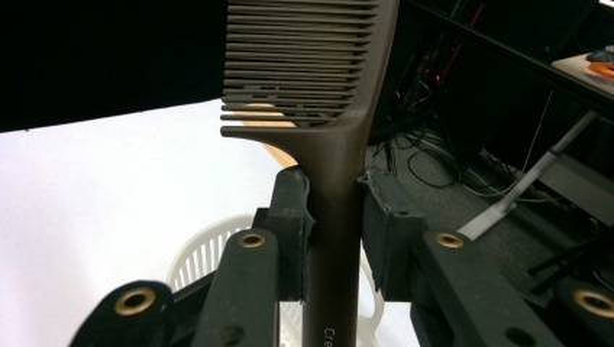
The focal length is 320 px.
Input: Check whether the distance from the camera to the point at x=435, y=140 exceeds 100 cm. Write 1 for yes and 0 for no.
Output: 1
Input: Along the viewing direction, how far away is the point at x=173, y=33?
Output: About 77.4 cm
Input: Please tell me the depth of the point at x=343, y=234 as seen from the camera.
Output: About 9.3 cm
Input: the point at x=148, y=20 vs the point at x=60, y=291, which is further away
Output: The point at x=148, y=20
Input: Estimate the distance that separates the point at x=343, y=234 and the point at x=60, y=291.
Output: About 27.1 cm
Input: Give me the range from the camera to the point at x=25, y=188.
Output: About 31.0 cm
